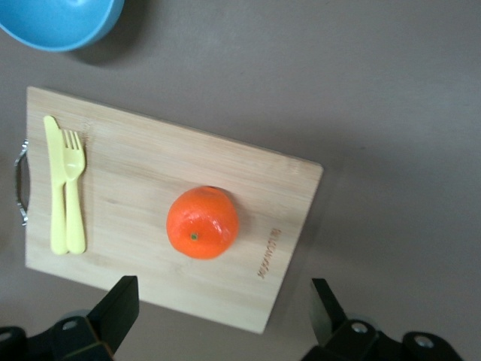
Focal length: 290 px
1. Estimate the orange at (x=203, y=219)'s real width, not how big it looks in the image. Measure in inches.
Looks like 2.9 in.
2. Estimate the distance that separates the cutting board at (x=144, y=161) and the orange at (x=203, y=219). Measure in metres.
0.103 m or so.
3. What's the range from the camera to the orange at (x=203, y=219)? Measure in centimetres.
Around 28.5 cm.
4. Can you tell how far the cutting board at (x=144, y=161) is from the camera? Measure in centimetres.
Roughly 32.6 cm from the viewpoint.
